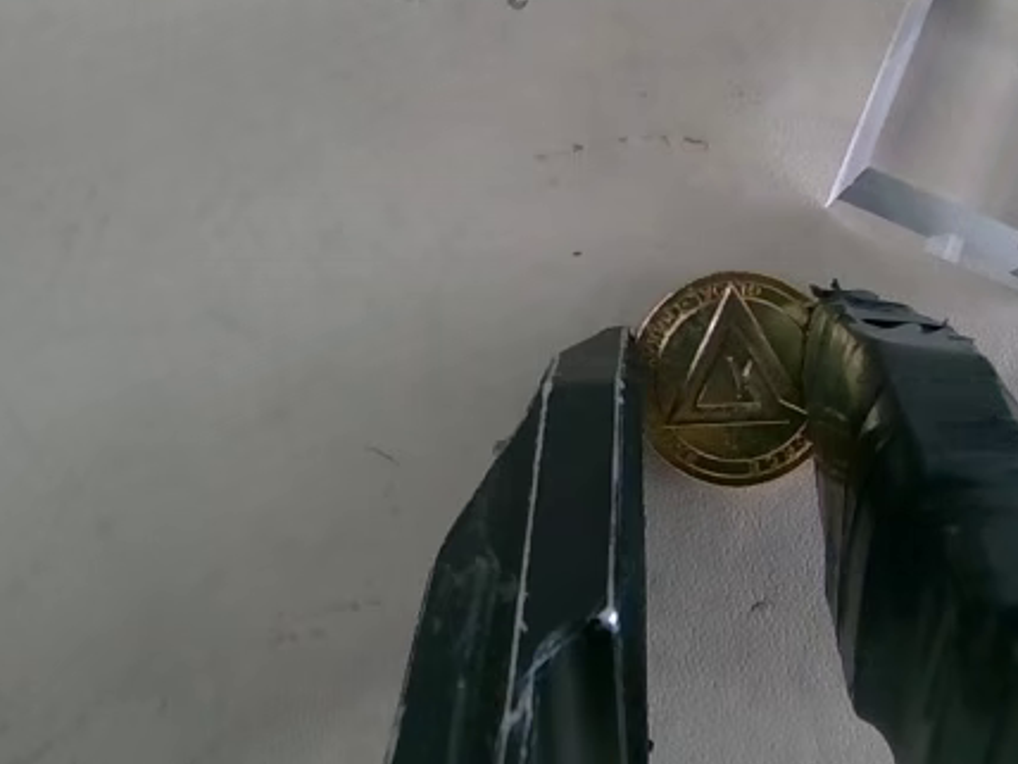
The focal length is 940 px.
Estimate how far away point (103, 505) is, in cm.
9.6
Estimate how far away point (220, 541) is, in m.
0.096
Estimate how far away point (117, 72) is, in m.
0.104
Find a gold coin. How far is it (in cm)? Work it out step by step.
Position in the image: (724, 341)
Opposite edges: (724, 272), (724, 484)
Size in pixels = 484 - 272 = 212 px
Actual size ~ 2.2 cm
Depth = focal length * actual size / size in pixels = 940 * 2.2 / 212 = 9.8 cm
